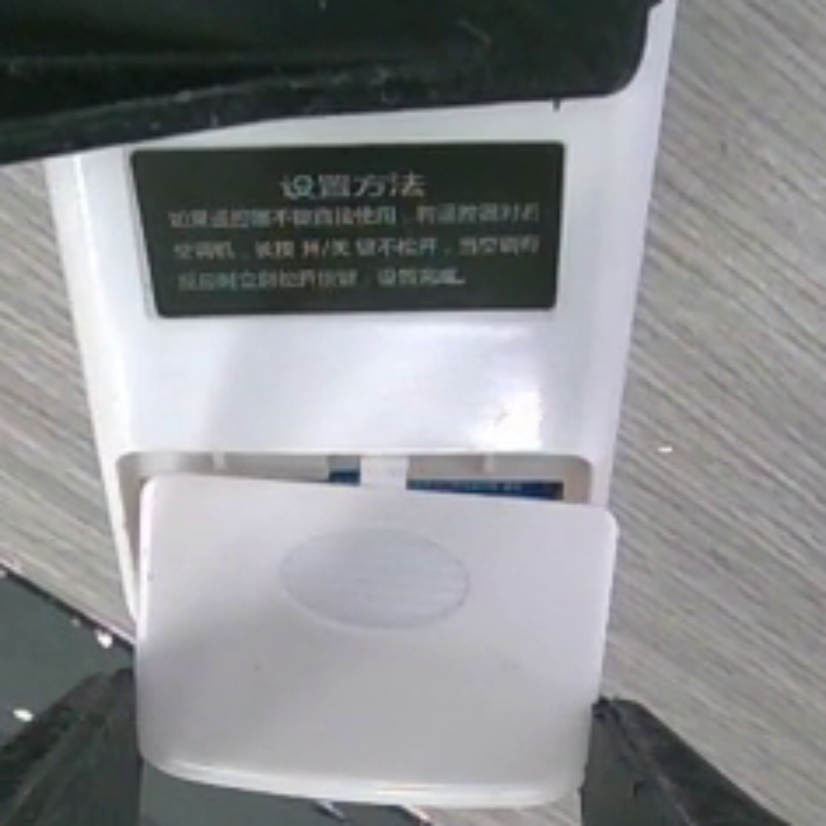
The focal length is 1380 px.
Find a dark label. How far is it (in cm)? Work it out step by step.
Position in the image: (260, 232)
Endpoints: (146, 234), (559, 225)
Span in the image = sqrt((559 - 146)**2 + (234 - 225)**2) = 413 px
Real span ~ 3.6 cm
Distance from the camera = focal length * real span / span in the image = 1380 * 3.6 / 413 = 12.0 cm
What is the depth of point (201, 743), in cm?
14.5
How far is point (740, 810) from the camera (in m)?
0.105
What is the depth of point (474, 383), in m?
0.131
